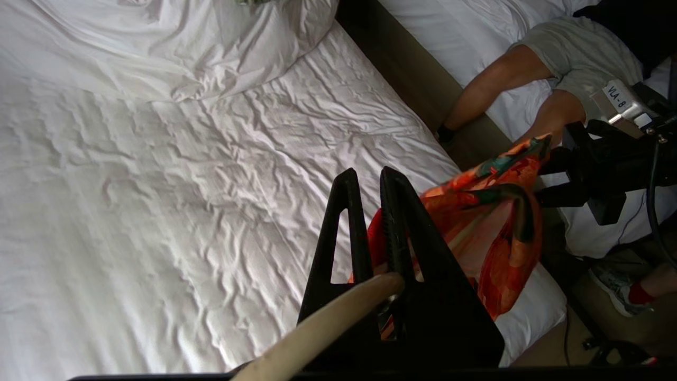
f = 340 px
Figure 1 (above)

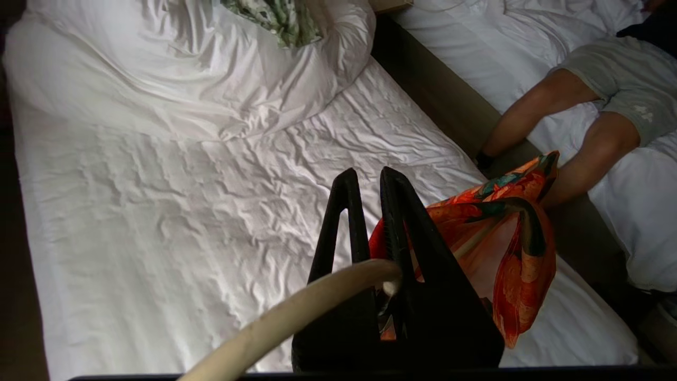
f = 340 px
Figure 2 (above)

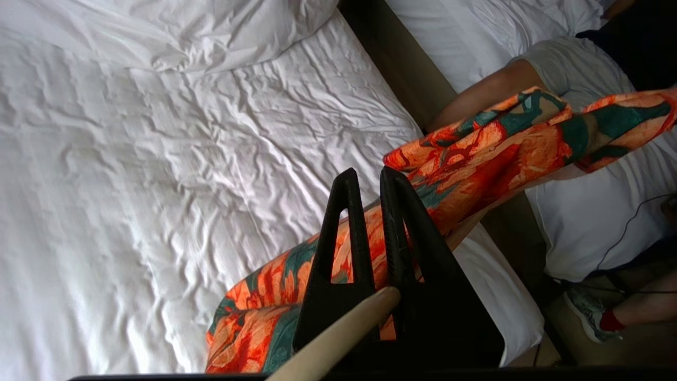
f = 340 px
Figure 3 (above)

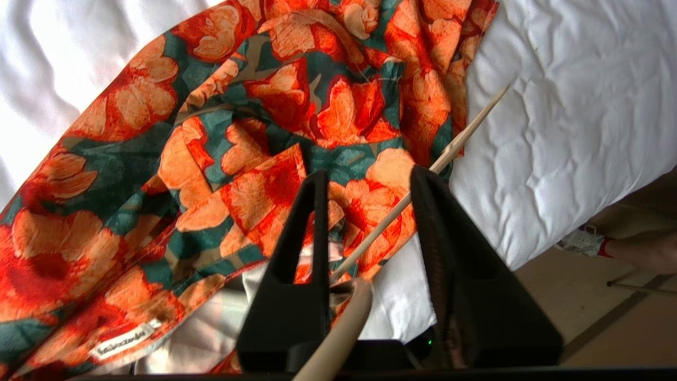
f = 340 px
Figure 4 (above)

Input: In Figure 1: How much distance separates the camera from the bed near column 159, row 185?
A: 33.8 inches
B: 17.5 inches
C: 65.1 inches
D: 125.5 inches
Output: A
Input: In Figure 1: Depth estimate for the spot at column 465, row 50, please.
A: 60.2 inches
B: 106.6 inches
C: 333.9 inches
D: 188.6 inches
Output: A
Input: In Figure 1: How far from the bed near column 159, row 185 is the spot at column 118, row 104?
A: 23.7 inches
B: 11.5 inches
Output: B
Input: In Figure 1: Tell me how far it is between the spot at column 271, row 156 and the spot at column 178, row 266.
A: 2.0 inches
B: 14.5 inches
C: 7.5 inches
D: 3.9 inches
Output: B
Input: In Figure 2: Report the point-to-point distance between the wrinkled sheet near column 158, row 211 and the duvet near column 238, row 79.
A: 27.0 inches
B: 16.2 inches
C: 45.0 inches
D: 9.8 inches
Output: B
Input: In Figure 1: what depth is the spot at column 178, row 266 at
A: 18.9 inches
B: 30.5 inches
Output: B
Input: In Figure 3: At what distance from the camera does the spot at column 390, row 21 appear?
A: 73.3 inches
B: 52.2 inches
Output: A
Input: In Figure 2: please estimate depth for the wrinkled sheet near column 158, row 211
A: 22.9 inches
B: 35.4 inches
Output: B
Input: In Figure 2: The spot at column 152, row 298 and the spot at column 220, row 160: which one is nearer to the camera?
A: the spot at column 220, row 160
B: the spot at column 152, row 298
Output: B
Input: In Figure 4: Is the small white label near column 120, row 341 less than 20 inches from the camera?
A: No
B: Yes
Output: B
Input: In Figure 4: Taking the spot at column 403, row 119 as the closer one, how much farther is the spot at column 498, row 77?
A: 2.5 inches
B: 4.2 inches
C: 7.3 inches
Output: A
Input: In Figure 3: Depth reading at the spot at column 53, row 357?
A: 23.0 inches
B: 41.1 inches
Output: A
